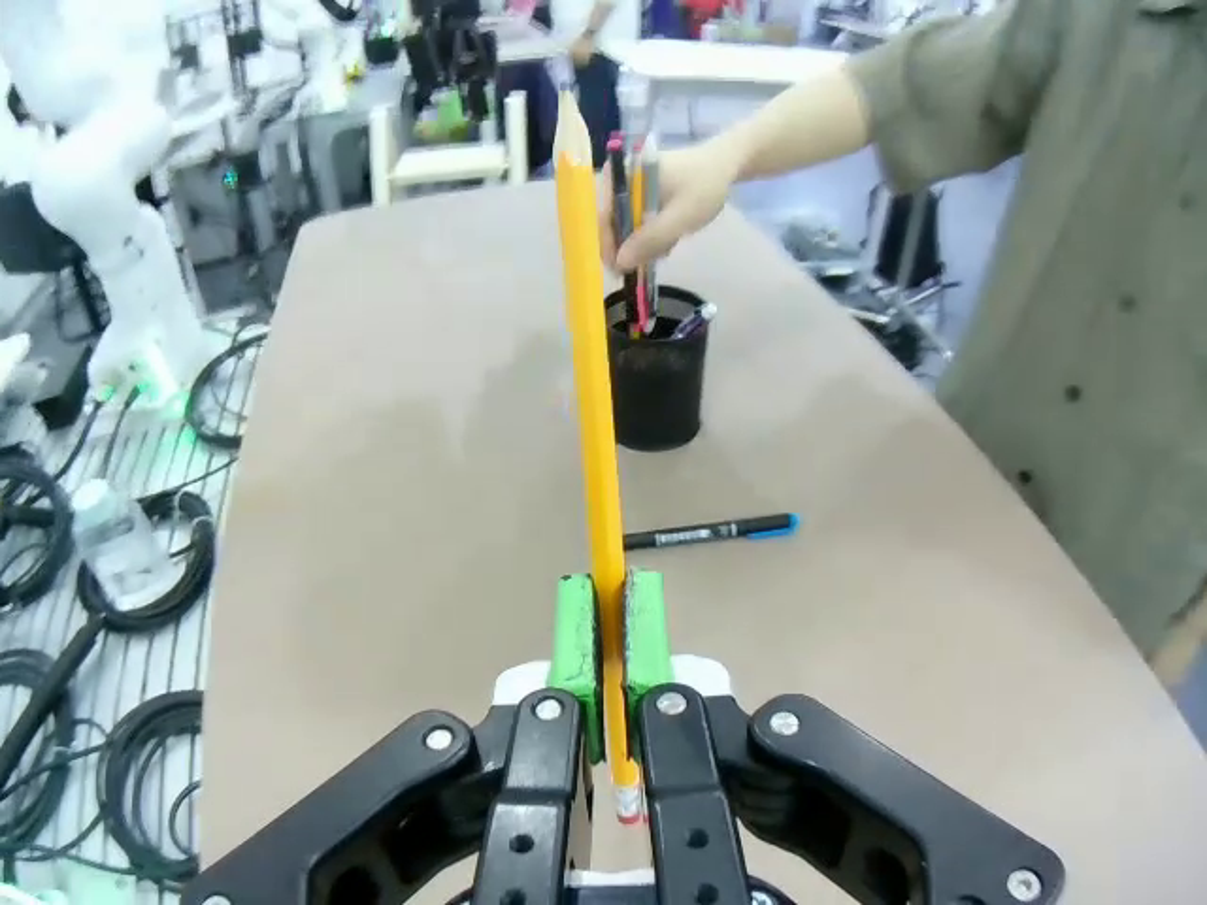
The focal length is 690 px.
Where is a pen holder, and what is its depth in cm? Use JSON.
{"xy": [655, 368], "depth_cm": 46.6}
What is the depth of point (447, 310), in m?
0.676
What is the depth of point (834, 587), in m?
0.415
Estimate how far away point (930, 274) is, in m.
2.410
